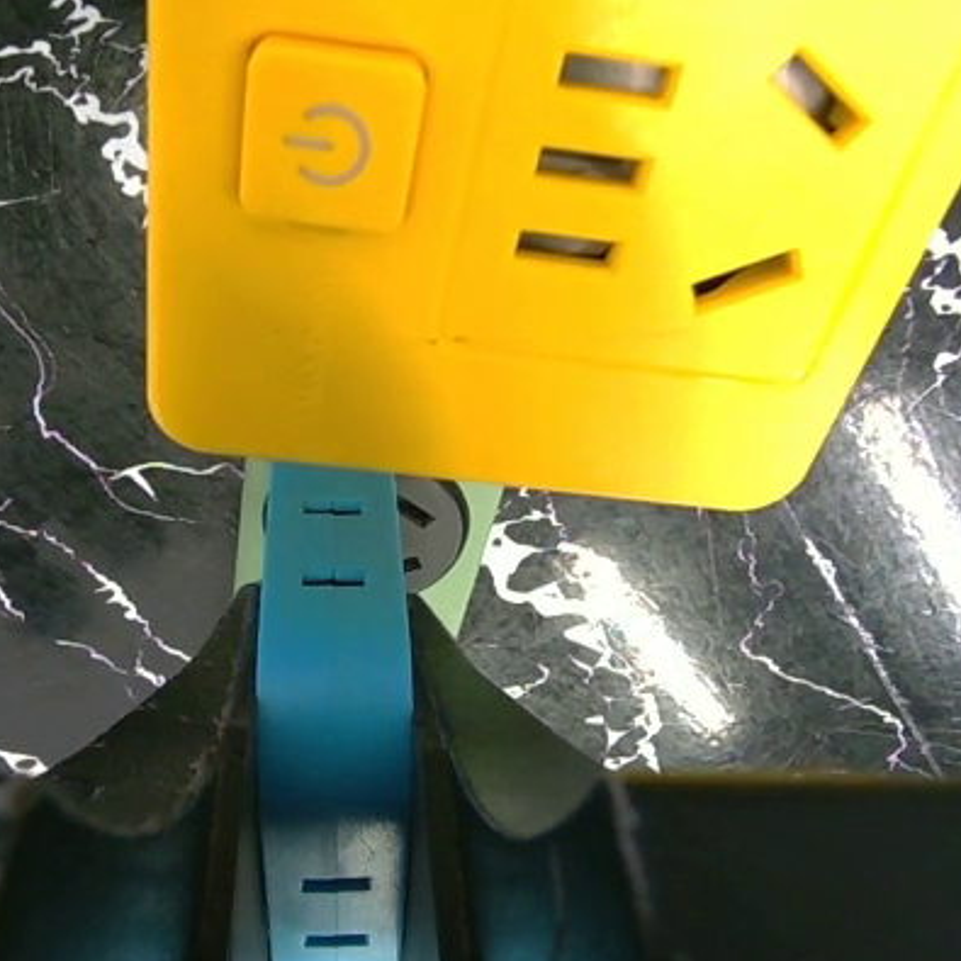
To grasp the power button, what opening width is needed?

Approx. 0.012 m

